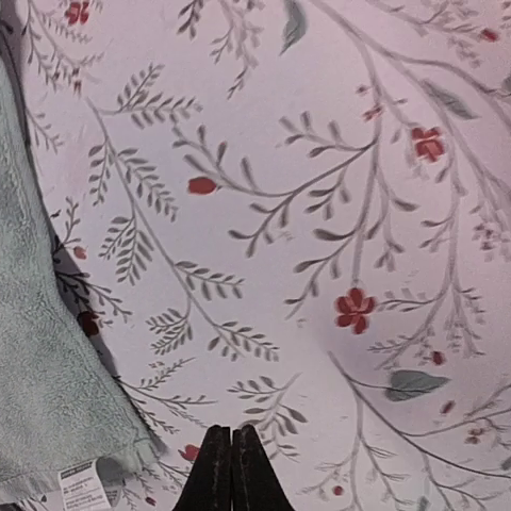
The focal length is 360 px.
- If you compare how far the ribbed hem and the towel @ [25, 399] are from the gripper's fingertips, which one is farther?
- the towel
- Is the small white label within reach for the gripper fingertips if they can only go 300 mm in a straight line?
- yes
